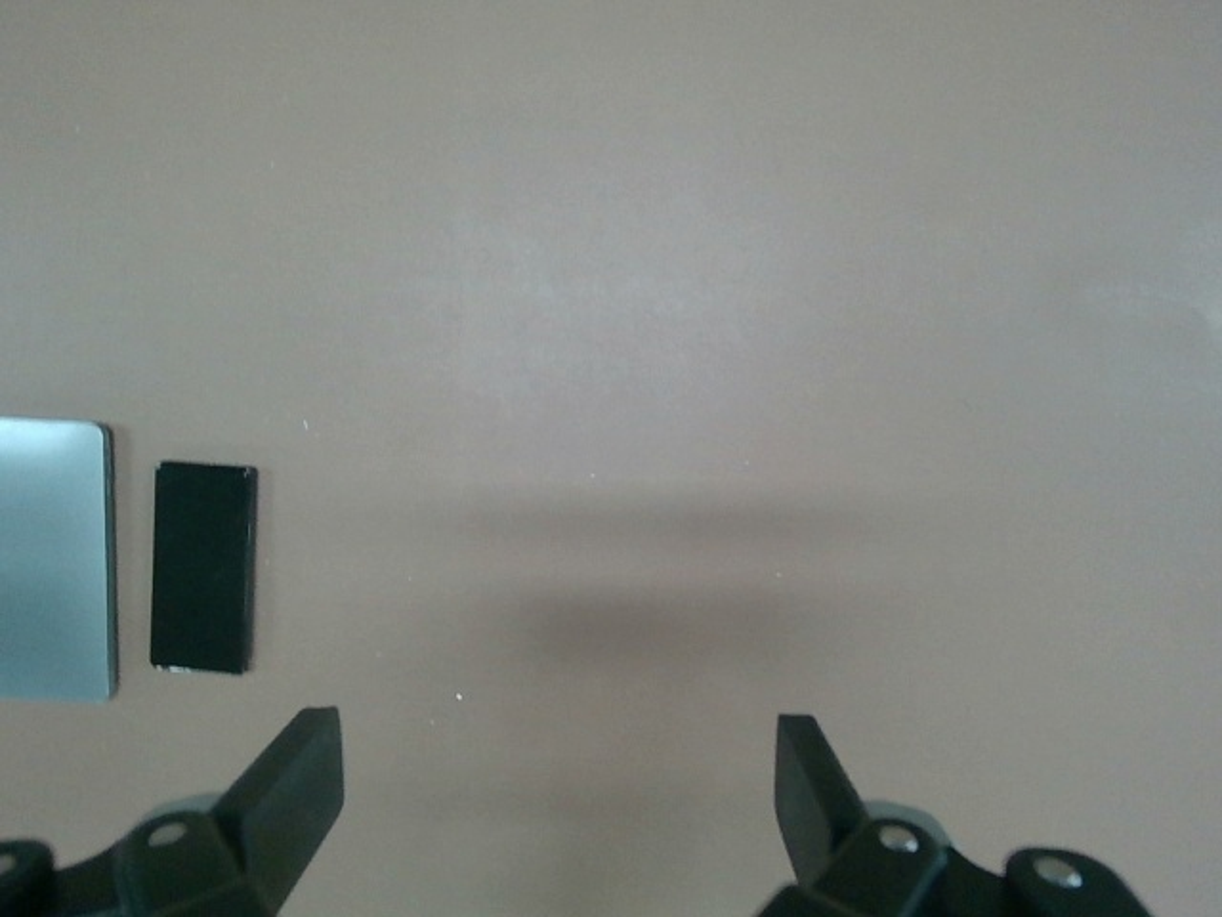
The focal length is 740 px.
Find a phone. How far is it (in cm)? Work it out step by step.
Pixel: (203, 568)
Edges: (200, 670), (207, 464)
Size in the image = sqrt((207 - 200)^2 + (670 - 464)^2) = 206 px
Actual size ≈ 15.6 cm
Distance = focal length * actual size / size in the image = 740 * 15.6 / 206 = 56.0 cm
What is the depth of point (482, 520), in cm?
54.8
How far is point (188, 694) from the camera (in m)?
0.563
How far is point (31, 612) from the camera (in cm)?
54.8
